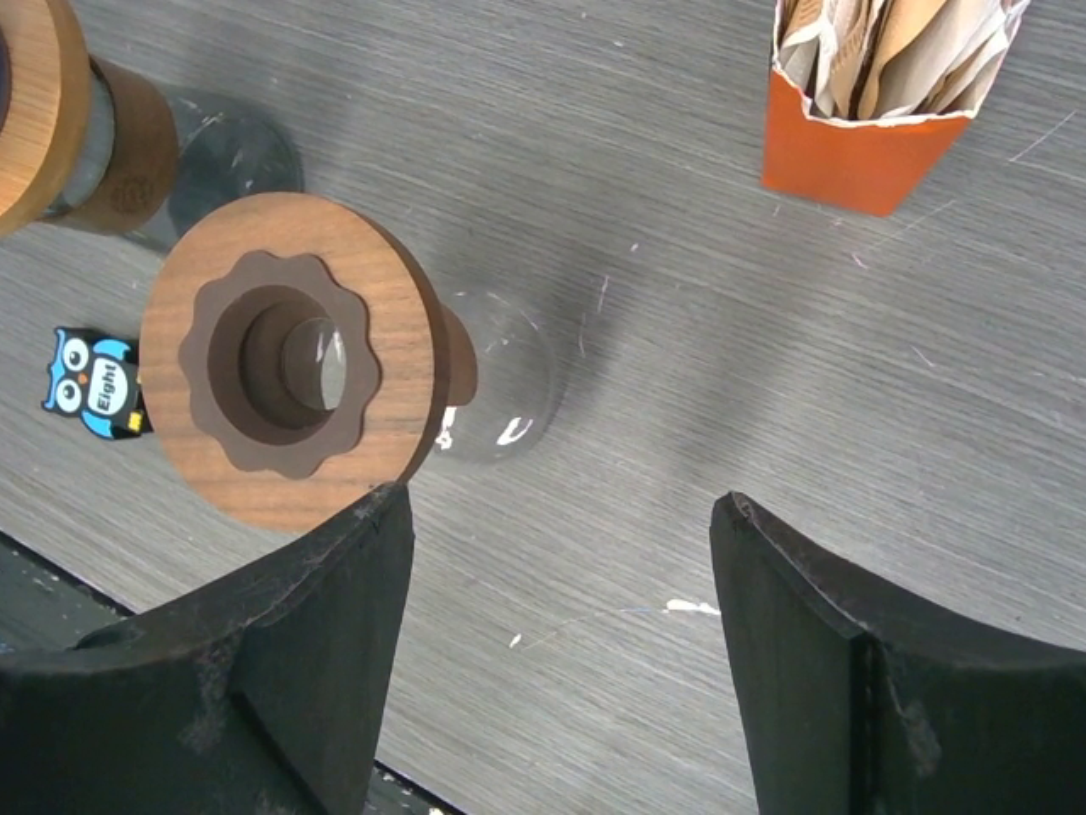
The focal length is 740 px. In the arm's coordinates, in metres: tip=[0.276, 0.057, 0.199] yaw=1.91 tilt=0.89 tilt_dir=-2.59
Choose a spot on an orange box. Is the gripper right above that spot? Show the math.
Orange box: pixel (850, 165)
Going straight down, the gripper lands at: (671, 452)
Error right in the image ≈ 0.069 m
Error up in the image ≈ 0.099 m
Image right, in the arm's axes = (cos(yaw), sin(yaw)) = (cos(1.91), sin(1.91)) = (-0.333, 0.943)
Image up, in the arm's axes = (-sin(yaw), cos(yaw)) = (-0.943, -0.333)
Move = error right × image right + error up × image up = 0.069 × (-0.333, 0.943) + 0.099 × (-0.943, -0.333) = (-0.116, 0.032) m
New position = tip + move = (0.276, 0.057) + (-0.116, 0.032) = (0.160, 0.089) m
Distance to move = √((-0.116)² + 0.032²) = 0.120 m
Lined up (within 0.02 m)? 0.120 ≥ 0.02, so no
